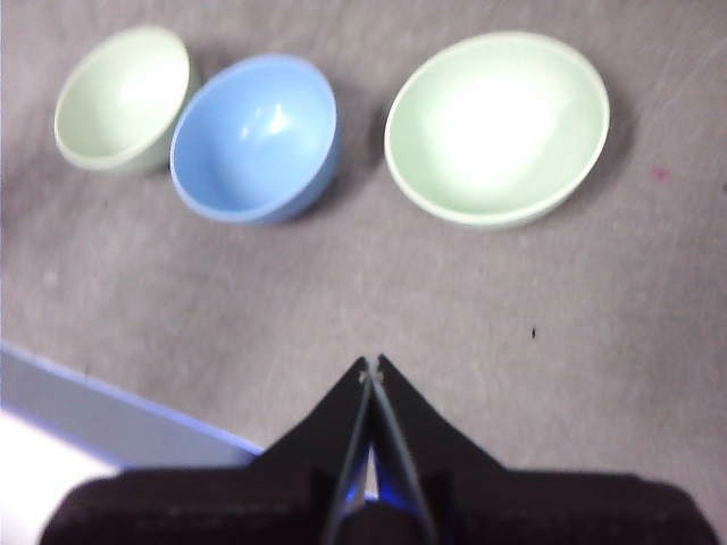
Query: To push the green bowl at [498, 122] aside, should the gripper travel along the left or right part of the frame?
Result: right
Query: If you read the photo like a line of English text, does the green bowl at [498, 122] come before or after the middle?
Result: after
